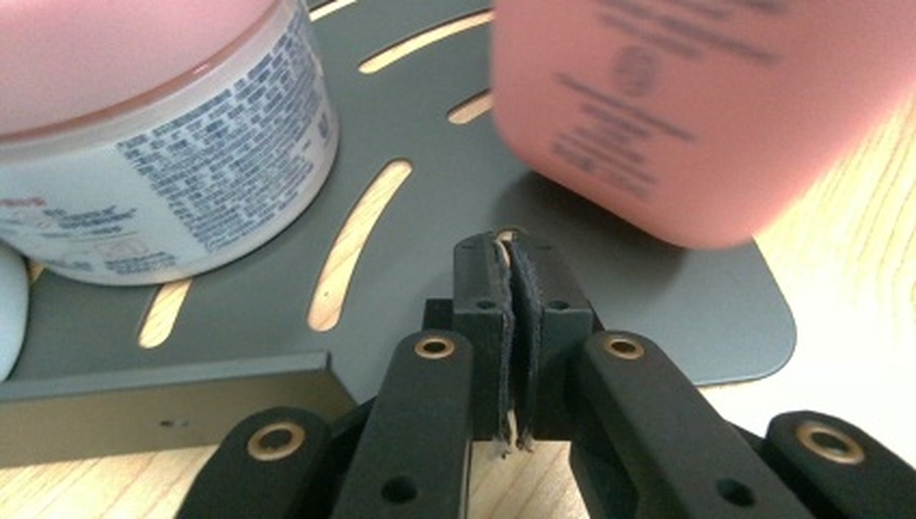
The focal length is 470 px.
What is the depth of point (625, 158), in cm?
9.6
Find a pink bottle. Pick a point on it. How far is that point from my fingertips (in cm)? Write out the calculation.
Where the fingertips would meet: at (498, 291), depth ≈ 11.4 cm
Pink bottle: at (681, 104), depth ≈ 8.1 cm
Ahead = object depth − fingertip depth = 8.1 − 11.4 = -3.3 cm
Right of the fingertips ≈ 2.9 cm
Down from the fingertips ≈ -3.4 cm
Total distance = √(ahead² + right² + down²) = √((-3.3)² + 2.9² + (-3.4)²) = 5.6 cm
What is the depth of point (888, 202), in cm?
13.1
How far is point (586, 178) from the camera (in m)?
0.107
